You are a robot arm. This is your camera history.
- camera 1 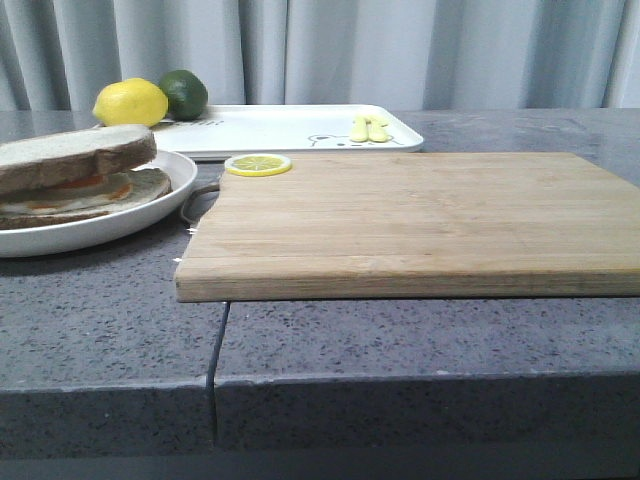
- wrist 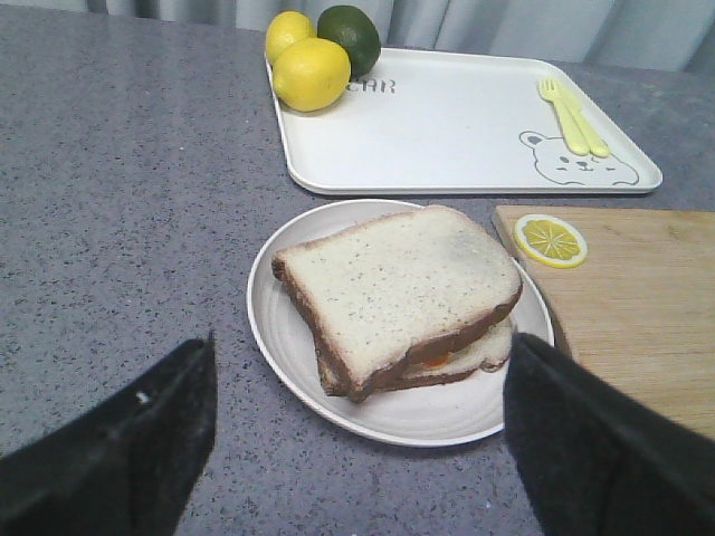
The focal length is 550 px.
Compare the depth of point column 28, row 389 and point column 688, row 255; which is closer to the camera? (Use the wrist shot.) point column 28, row 389
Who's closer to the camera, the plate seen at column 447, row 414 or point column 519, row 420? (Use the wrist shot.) point column 519, row 420
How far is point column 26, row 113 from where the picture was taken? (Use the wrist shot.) 467mm
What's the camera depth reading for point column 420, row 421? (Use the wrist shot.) 311mm
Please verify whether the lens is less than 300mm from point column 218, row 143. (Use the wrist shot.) no
